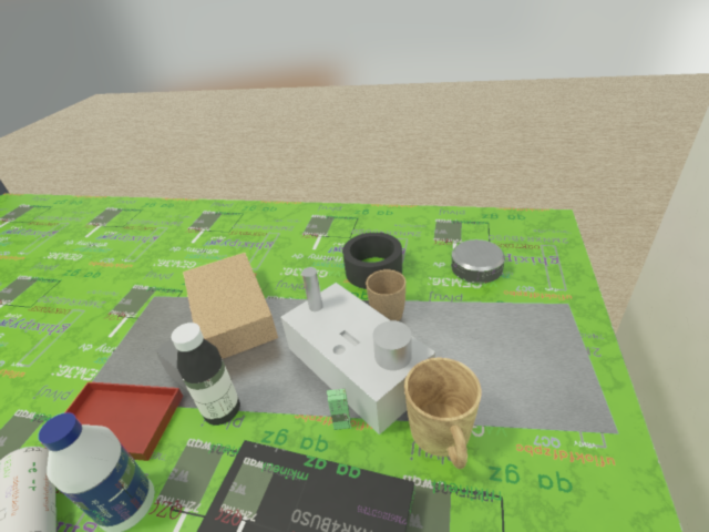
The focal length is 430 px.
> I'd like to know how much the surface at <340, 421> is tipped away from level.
about 90°
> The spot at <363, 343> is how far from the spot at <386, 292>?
about 0.149 metres
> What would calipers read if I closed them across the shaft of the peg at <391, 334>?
about 0.044 metres
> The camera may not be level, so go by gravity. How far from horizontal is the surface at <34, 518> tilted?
about 47°
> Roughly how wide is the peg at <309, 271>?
about 0.020 metres
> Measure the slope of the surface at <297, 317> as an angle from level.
about 0°
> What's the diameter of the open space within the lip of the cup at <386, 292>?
about 0.053 metres
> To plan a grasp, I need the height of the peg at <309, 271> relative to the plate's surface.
about 0.062 metres
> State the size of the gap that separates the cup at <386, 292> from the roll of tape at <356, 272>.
about 0.033 metres
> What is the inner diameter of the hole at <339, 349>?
about 0.016 metres
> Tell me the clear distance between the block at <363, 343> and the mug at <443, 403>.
about 0.005 metres
